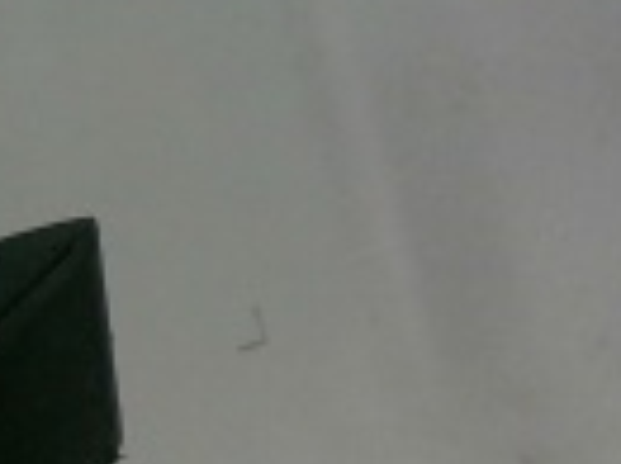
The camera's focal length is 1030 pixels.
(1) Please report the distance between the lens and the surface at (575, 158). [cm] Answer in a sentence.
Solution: The camera sees the surface at (575, 158) at a depth of 16.5 cm.
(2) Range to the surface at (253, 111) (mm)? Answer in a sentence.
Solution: The camera sees the surface at (253, 111) at a depth of 172 mm.
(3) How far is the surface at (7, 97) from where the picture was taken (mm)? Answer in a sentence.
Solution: Relative to the camera, the surface at (7, 97) sits at a depth of 178 mm.
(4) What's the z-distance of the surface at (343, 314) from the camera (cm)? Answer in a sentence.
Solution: Relative to the camera, the surface at (343, 314) sits at a depth of 17.8 cm.
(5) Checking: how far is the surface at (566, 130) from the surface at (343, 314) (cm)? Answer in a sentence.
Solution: Measured point to point, the surface at (566, 130) and the surface at (343, 314) are 4.9 cm apart.
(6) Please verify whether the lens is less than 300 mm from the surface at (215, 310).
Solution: Yep
